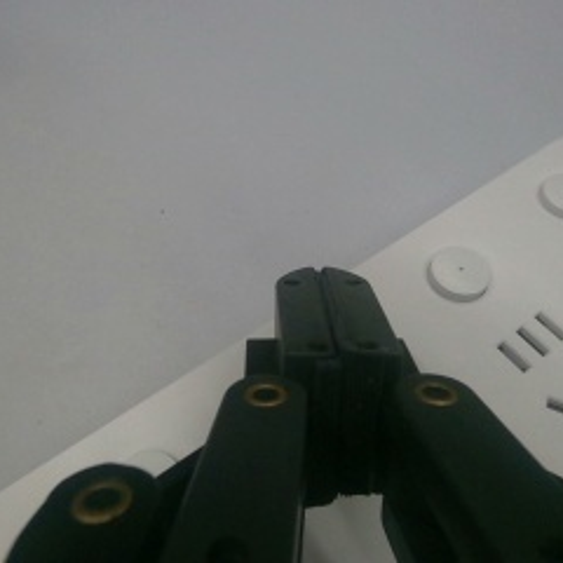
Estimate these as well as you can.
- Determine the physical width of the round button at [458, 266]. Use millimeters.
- Just about 14 mm.
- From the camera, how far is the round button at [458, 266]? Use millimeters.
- The round button at [458, 266] sits about 121 mm away.
